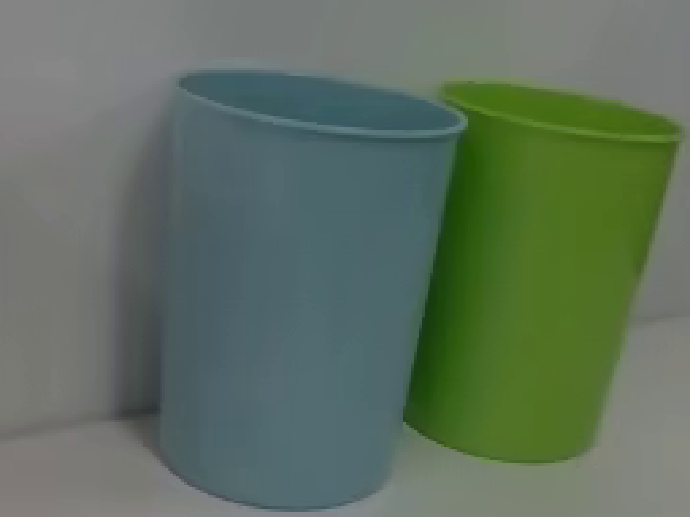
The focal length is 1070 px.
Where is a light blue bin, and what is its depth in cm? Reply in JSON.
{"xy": [299, 261], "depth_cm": 51.7}
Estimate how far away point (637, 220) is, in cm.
61.8
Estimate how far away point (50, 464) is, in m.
0.599
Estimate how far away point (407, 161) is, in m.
0.512
